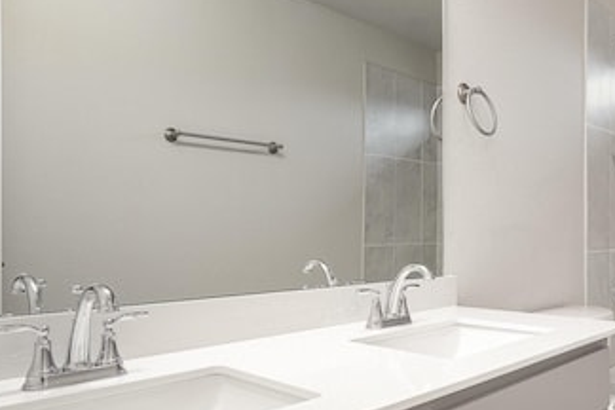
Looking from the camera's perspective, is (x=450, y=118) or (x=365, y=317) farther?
(x=450, y=118)

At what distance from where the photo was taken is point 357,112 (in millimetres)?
1633

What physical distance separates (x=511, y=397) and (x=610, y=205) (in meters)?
2.06

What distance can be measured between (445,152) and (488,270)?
480mm

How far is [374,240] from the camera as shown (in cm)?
163

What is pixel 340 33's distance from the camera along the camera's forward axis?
5.25 ft

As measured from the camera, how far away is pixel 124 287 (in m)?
1.14

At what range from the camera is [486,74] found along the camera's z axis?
2.01 meters

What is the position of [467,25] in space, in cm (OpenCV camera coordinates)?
(57, -63, 195)

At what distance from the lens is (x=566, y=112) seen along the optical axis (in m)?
2.43

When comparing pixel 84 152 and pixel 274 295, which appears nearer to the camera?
pixel 84 152

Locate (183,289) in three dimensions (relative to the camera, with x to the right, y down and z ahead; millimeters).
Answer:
(-255, 182, 1218)

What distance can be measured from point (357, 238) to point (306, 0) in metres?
0.65

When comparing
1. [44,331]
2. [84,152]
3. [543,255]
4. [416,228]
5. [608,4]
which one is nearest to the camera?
[44,331]

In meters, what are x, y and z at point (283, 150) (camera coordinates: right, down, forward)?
(-0.05, -0.13, 1.45)

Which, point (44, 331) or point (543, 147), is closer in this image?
point (44, 331)

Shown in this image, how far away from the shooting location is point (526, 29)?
87.0 inches

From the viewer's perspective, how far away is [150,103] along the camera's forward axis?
122cm

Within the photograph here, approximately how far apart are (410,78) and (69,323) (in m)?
1.20

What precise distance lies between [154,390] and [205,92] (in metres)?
0.66

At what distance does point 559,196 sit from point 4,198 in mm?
2098

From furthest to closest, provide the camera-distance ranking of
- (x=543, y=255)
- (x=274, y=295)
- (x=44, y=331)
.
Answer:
(x=543, y=255)
(x=274, y=295)
(x=44, y=331)

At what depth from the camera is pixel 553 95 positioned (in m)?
2.34
